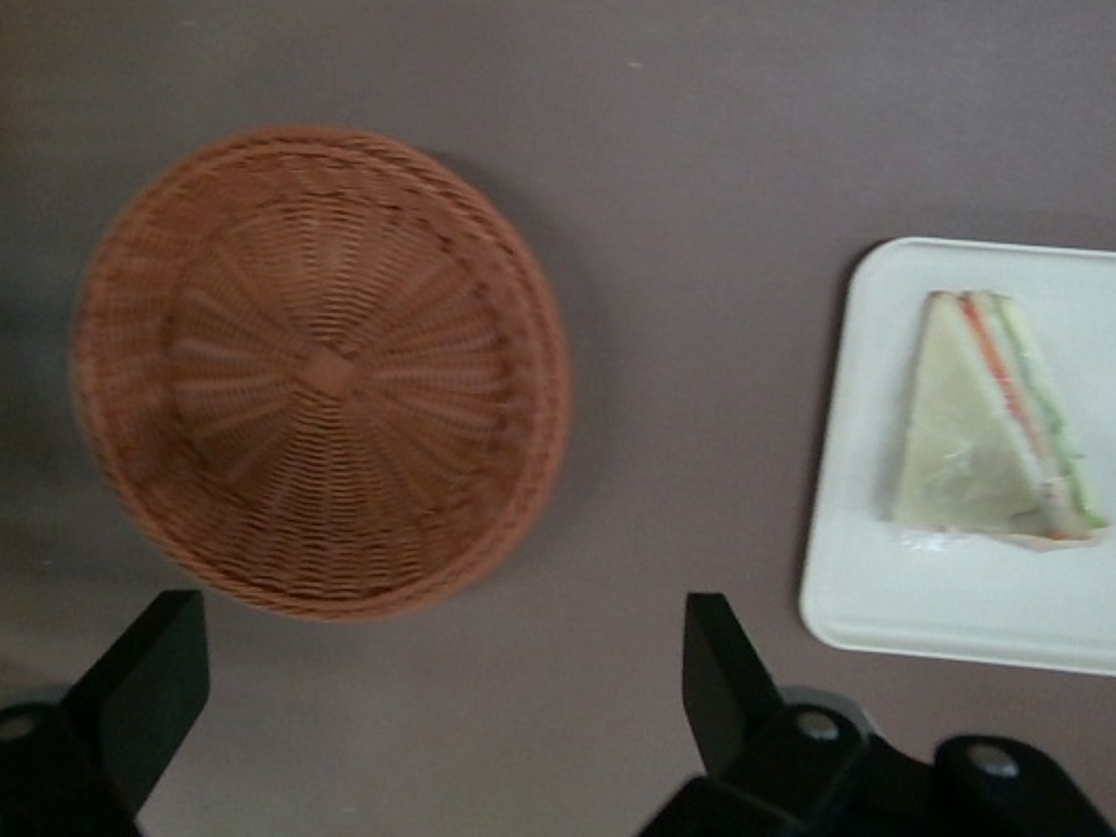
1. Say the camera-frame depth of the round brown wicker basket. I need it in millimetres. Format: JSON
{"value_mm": 512}
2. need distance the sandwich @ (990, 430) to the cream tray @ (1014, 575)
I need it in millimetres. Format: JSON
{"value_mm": 99}
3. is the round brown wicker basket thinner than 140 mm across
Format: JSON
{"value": false}
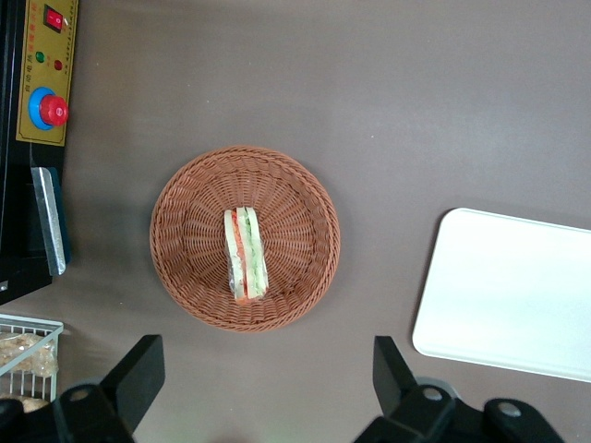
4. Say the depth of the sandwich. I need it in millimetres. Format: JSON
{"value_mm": 516}
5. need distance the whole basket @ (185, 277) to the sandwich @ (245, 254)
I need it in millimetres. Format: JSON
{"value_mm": 137}
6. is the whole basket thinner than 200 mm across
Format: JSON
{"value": false}
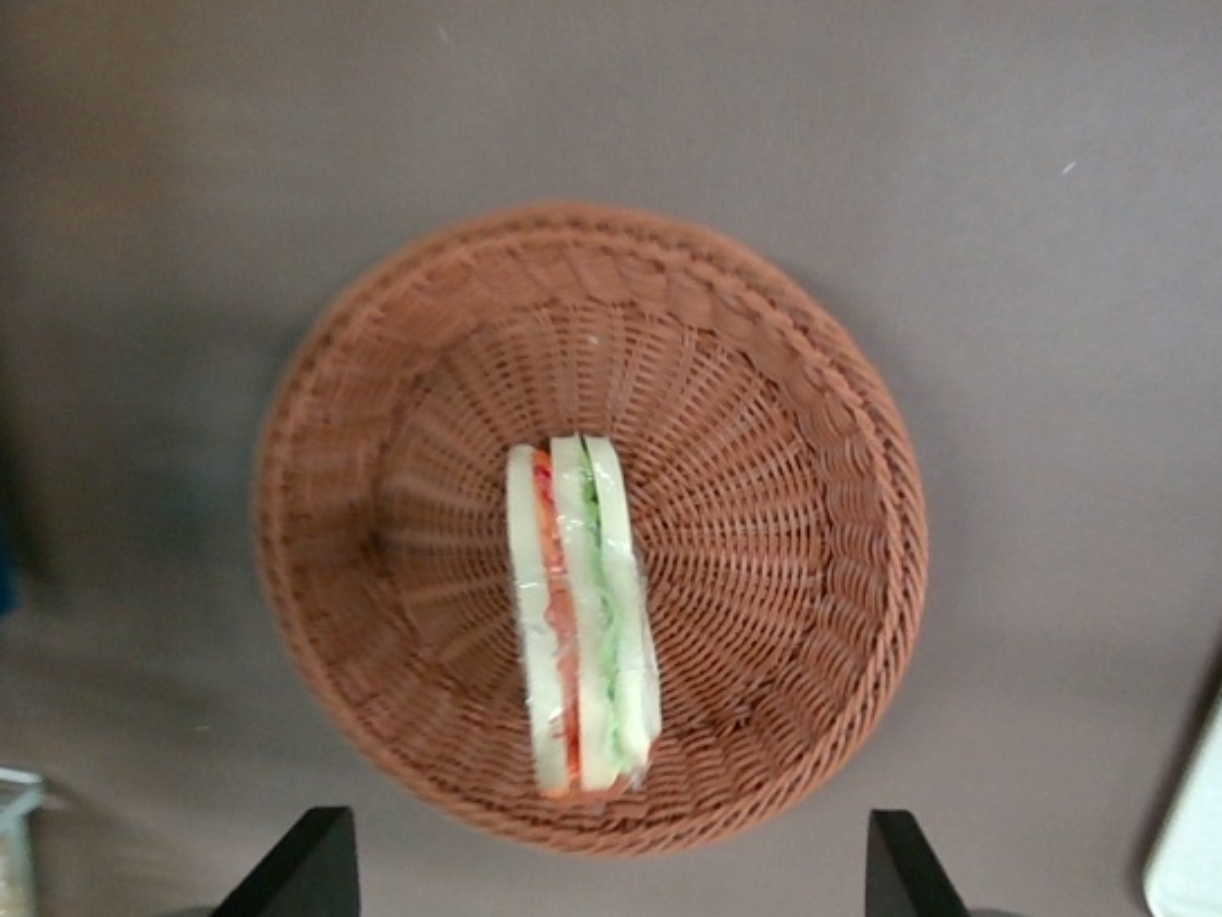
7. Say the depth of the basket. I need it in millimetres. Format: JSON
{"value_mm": 396}
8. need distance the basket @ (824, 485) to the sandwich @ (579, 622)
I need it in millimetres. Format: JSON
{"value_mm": 131}
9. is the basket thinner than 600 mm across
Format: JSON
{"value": true}
